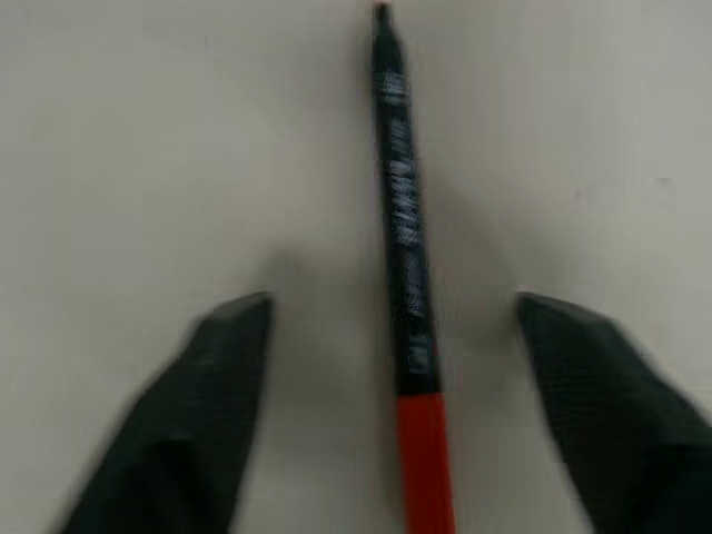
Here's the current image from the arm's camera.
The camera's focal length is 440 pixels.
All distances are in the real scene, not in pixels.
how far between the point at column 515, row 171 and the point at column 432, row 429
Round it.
Approximately 3 inches.
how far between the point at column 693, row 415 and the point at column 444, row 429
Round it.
Approximately 2 inches.
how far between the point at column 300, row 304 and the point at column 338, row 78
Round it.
Approximately 2 inches.
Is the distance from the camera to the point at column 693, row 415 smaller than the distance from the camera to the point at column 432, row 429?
yes
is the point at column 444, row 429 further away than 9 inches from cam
no
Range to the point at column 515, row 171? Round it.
Maybe 4 inches.
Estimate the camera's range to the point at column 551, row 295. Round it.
Its depth is about 4 inches.
